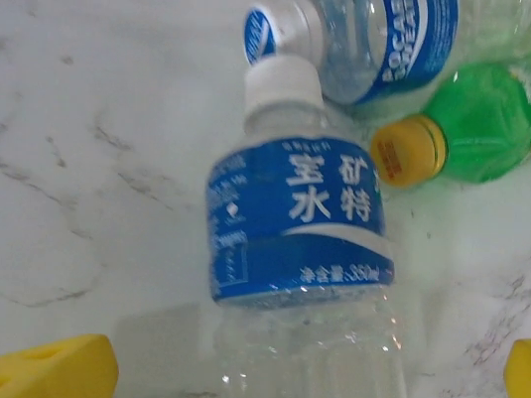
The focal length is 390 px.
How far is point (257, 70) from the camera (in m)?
0.147
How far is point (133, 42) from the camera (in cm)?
16.7
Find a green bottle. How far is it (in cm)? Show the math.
Pixel: (500, 114)
Edge pixels: (469, 66), (514, 167)
Size in the image = √((514 - 469)² + (167 - 66)²) = 111 px
Actual size ≈ 5.4 cm
Depth = focal length × actual size / size in the image = 390 × 5.4 / 111 = 19.0 cm
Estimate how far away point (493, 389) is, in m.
0.206
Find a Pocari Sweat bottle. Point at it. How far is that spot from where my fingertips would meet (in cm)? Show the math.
Where the fingertips would meet: pixel (310, 357), depth ≈ 9.5 cm
Pocari Sweat bottle: pixel (278, 258), depth ≈ 11.0 cm
Ahead = object depth - fingertip depth = 11.0 - 9.5 = 1.5 cm
Right of the fingertips ≈ -0.9 cm
Down from the fingertips ≈ -2.3 cm
Total distance = √(ahead² + right² + down²) = √(1.5² + (-0.9)² + (-2.3)²) = 2.9 cm
